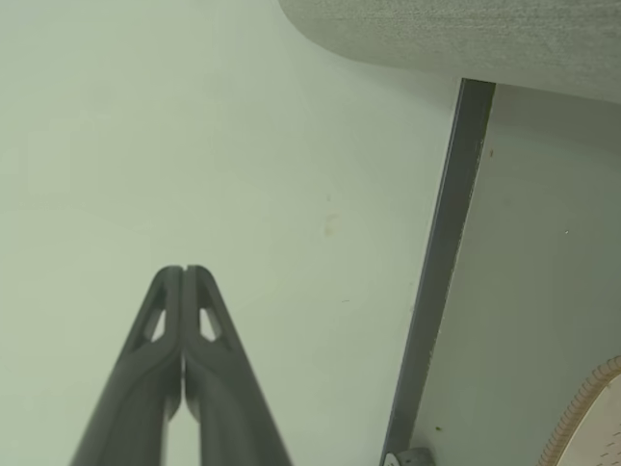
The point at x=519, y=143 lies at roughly 65.1 cm from the camera.
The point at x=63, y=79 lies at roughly 48.4 cm from the camera.
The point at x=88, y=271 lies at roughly 58.2 cm from the camera.
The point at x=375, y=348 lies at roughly 80.1 cm from the camera.
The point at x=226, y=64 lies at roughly 54.2 cm from the camera.
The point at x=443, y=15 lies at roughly 24.8 cm from the camera.
